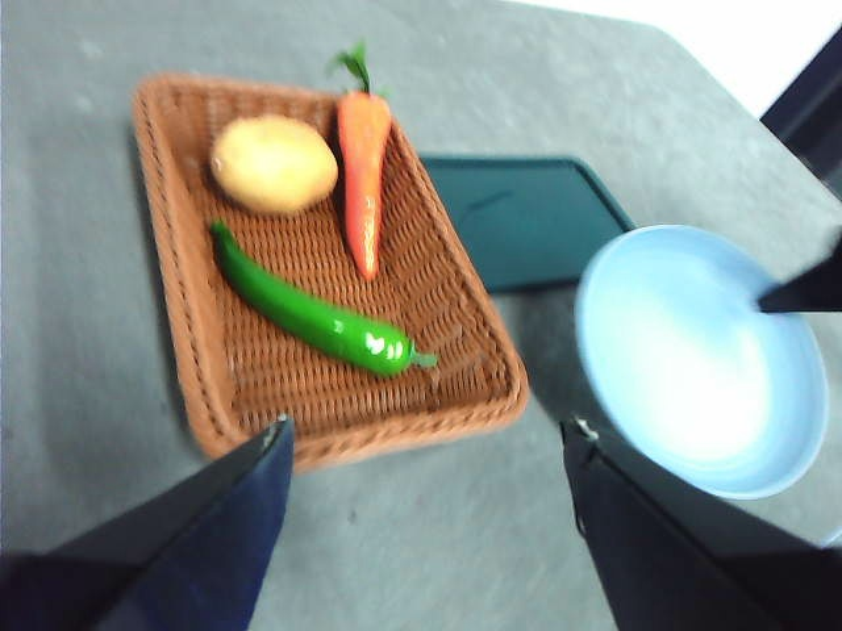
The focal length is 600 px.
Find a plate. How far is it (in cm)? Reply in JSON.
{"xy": [712, 381], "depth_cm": 43.6}
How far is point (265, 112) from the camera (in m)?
0.446
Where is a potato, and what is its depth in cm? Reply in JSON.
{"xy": [272, 163], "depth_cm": 39.4}
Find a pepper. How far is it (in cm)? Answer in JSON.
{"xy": [372, 345], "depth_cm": 36.3}
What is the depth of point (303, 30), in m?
0.628
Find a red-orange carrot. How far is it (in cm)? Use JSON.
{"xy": [363, 115], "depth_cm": 44.5}
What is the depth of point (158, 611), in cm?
7.8
